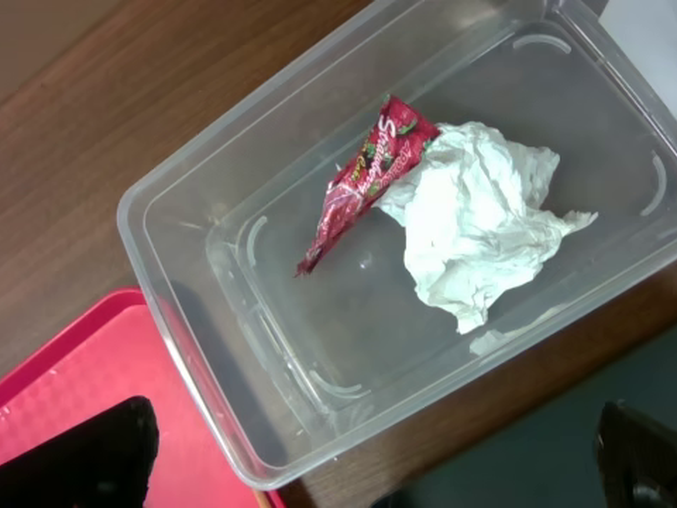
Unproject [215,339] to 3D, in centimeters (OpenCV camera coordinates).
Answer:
(-9.1, 6.4, 35.0)

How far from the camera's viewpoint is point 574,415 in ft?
0.92

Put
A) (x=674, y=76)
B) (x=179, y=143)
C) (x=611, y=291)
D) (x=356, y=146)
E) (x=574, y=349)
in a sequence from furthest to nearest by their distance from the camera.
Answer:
(x=179, y=143) → (x=356, y=146) → (x=574, y=349) → (x=674, y=76) → (x=611, y=291)

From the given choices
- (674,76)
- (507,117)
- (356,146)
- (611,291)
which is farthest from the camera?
(356,146)

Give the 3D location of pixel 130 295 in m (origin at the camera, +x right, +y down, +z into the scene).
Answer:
(-0.163, 0.033, 0.375)

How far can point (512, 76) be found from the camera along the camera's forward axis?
0.31 m

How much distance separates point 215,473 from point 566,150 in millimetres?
343

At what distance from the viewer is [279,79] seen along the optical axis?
0.828 ft

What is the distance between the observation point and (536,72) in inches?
12.08

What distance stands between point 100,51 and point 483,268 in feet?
1.27

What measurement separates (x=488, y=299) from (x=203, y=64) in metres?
0.30

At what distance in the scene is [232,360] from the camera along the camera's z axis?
35.0 centimetres

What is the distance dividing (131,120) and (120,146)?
24 mm

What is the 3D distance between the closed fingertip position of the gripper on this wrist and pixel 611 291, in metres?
0.16

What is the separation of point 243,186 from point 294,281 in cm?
7.8

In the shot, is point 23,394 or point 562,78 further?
point 23,394

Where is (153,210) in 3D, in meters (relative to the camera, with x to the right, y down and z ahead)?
(-0.109, -0.026, 0.281)

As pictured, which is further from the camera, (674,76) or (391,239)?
(391,239)

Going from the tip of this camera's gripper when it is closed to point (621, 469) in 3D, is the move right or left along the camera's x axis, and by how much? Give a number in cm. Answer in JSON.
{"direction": "right", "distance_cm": 4.5}

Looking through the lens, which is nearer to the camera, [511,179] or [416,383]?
[511,179]

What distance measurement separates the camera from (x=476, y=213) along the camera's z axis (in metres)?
0.27

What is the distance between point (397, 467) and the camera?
1.023 ft

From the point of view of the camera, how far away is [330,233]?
316mm

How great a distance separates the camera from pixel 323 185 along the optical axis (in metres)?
0.34

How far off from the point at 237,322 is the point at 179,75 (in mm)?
218

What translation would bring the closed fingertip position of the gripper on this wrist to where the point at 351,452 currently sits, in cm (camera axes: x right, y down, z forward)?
(0.2, 10.5, 22.7)

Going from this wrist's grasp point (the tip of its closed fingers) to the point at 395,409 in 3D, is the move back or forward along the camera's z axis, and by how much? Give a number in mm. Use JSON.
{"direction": "forward", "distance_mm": 131}
